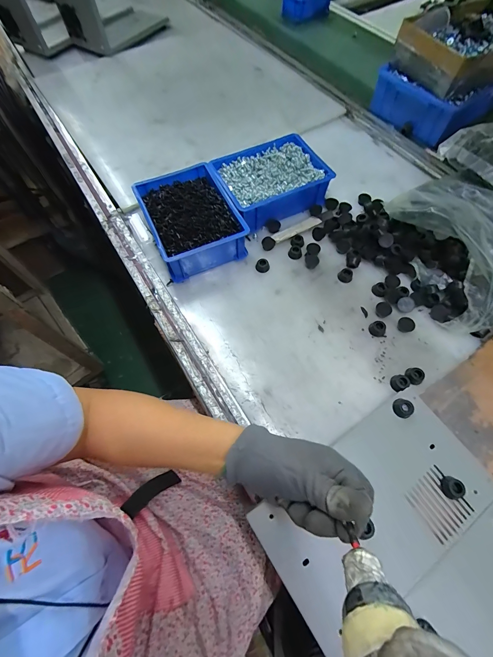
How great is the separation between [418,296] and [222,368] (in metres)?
0.34

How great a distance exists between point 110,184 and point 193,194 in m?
0.25

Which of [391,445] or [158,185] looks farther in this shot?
[158,185]

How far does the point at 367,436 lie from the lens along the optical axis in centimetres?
38.5

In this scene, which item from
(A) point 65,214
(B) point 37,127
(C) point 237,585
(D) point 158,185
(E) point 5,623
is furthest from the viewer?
(A) point 65,214

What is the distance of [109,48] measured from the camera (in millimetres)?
808

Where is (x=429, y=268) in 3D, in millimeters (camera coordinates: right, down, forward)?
(304, -101, 485)

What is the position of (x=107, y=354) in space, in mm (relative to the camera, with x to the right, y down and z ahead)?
(-665, 124, 1398)

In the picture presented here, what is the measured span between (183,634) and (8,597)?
0.29 meters

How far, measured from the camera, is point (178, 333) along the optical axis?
1.518ft

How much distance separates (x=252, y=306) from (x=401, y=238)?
0.28 metres

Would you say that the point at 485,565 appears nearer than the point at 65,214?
Yes

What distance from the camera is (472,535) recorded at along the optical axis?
1.083 feet

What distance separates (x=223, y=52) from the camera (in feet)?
2.52

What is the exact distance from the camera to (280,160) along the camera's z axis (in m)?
0.57

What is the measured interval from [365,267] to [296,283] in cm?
12.6

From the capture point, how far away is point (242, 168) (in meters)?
0.57

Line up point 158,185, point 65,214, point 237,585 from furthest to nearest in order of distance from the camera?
point 65,214 → point 158,185 → point 237,585

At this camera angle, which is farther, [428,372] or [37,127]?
[37,127]

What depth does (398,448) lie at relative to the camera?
37.4 centimetres

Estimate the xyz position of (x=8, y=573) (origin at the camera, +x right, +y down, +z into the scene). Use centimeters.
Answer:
(-14.5, 14.9, 17.7)

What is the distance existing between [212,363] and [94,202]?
17.06 inches

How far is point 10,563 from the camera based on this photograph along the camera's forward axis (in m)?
0.18
